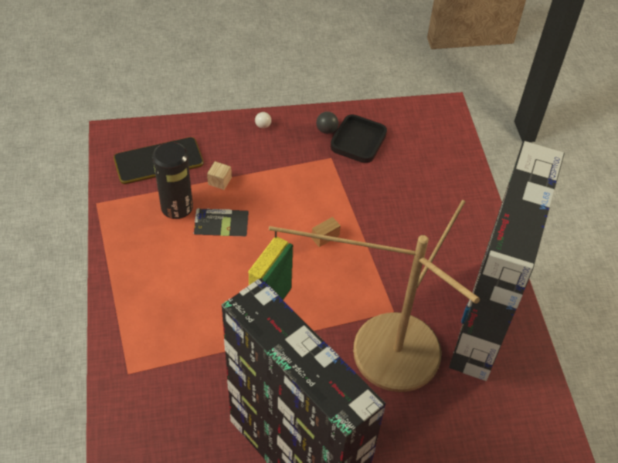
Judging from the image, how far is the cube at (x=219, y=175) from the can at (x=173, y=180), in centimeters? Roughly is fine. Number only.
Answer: 12
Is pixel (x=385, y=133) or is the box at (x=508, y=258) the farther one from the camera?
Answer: pixel (x=385, y=133)
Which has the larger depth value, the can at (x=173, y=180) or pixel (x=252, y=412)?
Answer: can at (x=173, y=180)
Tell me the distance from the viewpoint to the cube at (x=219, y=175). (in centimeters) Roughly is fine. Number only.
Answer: 145
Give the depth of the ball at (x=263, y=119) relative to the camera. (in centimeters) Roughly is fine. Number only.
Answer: 154
